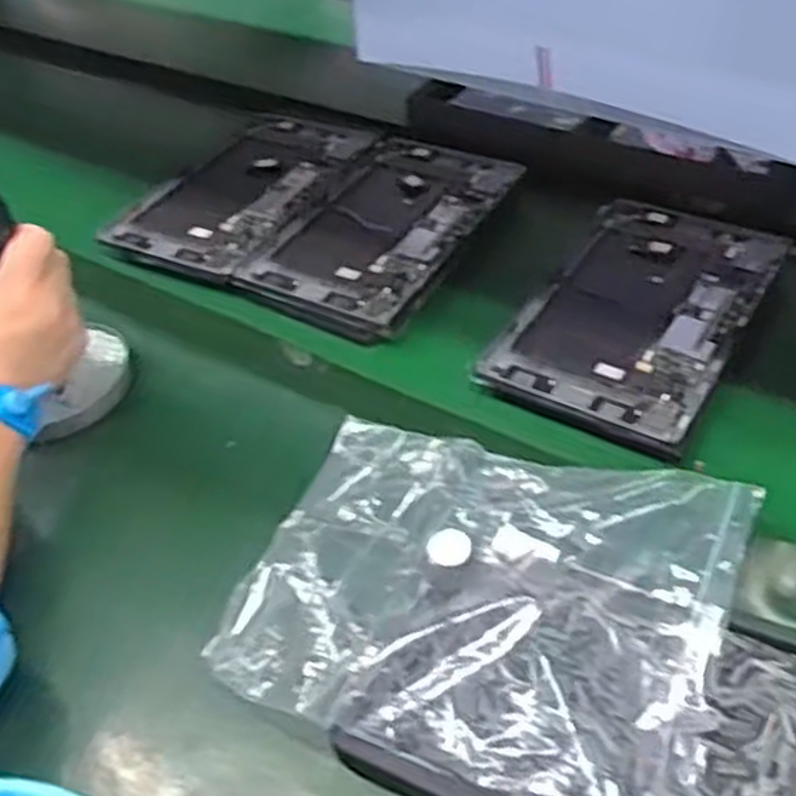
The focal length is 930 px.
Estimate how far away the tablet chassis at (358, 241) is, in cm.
86.8
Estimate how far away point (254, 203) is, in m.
0.929
